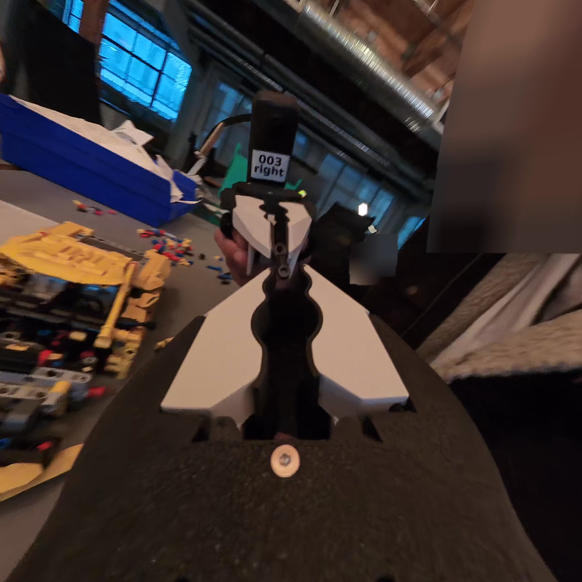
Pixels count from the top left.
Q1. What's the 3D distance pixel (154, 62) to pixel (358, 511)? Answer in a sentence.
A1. It's about 7161 millimetres.

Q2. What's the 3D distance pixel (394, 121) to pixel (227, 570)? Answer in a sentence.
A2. It's about 5852 millimetres.

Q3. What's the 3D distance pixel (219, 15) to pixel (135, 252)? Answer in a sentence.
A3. It's about 6152 millimetres.

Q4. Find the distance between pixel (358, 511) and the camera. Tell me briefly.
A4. 43 millimetres, roughly.

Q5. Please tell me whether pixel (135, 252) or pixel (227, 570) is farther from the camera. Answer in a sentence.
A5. Pixel (135, 252) is farther.

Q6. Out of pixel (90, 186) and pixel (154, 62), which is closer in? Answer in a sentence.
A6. Pixel (90, 186) is closer to the camera.

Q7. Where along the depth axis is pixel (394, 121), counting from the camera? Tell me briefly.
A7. 4545 millimetres.

